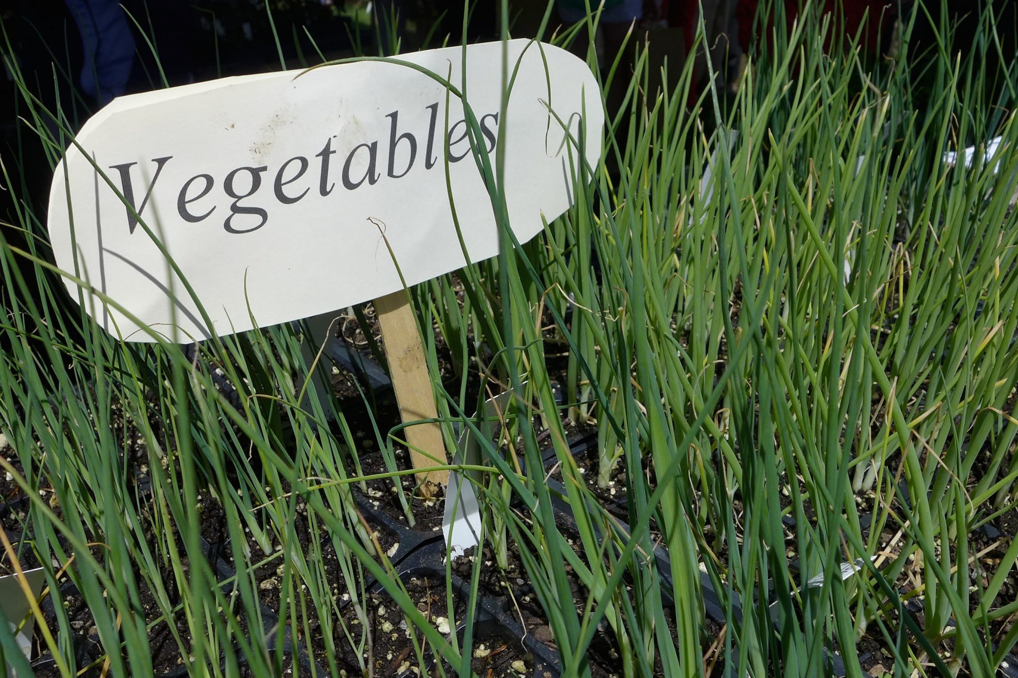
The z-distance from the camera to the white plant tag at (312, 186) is 0.367 metres.
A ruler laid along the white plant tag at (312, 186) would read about 0.205 metres.
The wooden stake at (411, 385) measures 0.016 metres across.
